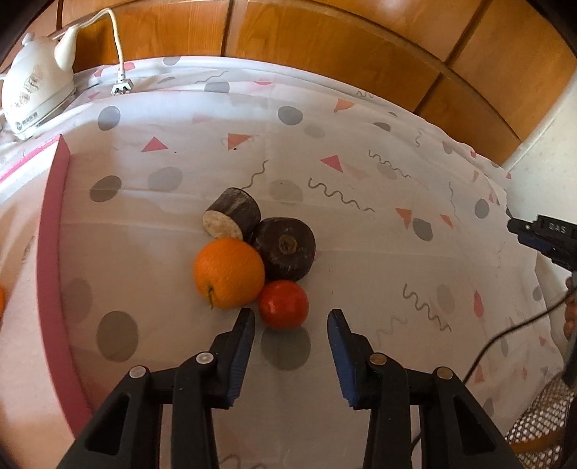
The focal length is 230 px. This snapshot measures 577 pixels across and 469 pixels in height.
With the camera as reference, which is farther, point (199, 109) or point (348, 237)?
point (199, 109)

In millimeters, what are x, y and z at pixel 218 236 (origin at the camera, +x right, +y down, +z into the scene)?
(-47, 1, 149)

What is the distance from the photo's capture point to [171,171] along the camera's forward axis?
6.82 inches

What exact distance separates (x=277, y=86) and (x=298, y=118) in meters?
0.051

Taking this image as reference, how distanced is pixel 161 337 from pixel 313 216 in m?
0.143

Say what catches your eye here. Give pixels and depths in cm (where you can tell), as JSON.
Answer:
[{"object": "white kettle", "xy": [34, 83]}, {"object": "small red tomato", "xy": [283, 304], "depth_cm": 11.7}, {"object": "pink-edged tray", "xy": [53, 263]}]

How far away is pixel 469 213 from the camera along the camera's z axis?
10.50 inches

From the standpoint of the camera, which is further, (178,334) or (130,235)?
(130,235)

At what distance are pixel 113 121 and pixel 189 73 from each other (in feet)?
0.536

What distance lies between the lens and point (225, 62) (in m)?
0.288

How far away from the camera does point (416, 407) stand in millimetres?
117

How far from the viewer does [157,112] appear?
0.203 meters

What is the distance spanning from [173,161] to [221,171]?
0.047m

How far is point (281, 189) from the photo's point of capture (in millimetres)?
195

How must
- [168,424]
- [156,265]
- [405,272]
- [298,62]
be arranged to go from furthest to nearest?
[298,62] > [405,272] > [156,265] > [168,424]

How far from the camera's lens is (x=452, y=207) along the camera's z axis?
27.1 centimetres

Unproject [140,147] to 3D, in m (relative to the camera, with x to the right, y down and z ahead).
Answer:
(-0.143, -0.088, 0.178)

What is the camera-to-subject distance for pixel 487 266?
23.2 cm
